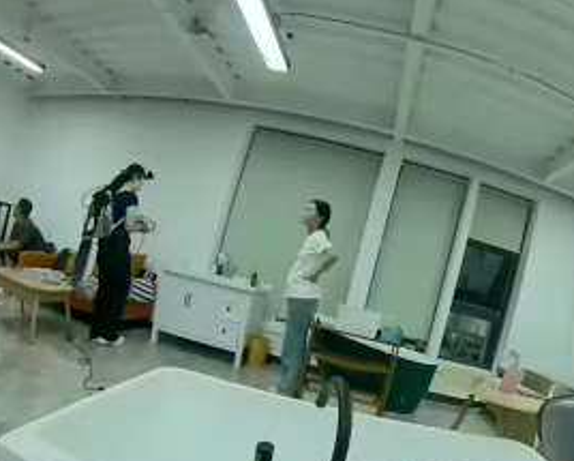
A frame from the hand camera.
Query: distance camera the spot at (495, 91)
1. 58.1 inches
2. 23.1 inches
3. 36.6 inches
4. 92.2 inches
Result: 4
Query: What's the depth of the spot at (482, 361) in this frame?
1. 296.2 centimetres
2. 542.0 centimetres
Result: 1
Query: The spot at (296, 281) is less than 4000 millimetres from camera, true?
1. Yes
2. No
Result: 1
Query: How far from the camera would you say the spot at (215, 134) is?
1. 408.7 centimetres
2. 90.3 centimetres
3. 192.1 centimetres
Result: 1
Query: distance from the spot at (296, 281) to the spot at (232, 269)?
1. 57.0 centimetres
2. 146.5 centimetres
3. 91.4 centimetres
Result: 2
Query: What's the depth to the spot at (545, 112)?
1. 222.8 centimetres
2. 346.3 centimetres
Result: 1
